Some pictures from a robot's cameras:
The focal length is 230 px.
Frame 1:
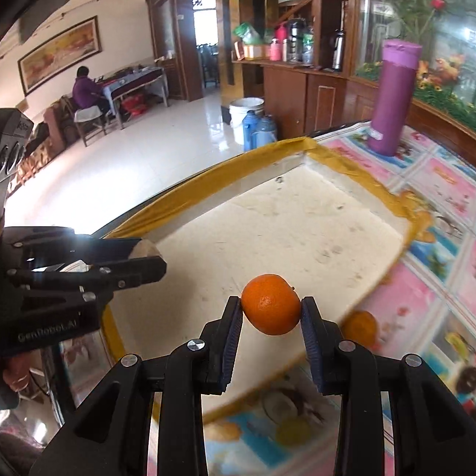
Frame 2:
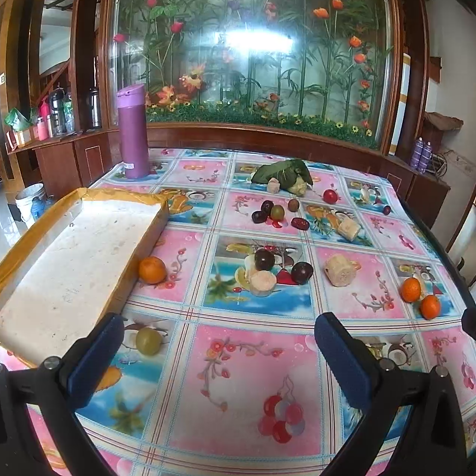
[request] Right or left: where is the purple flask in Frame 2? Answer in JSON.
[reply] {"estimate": "left"}
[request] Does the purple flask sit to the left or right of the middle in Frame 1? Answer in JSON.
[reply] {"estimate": "right"}
